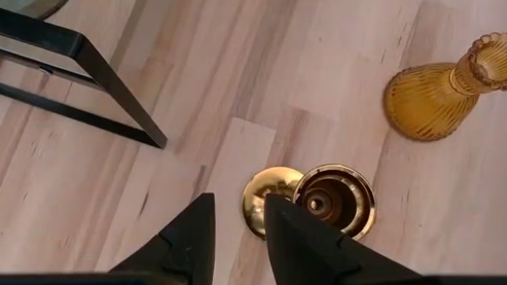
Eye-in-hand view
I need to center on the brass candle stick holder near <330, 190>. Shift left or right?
right
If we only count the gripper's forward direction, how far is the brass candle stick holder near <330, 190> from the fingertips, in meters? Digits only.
0.031
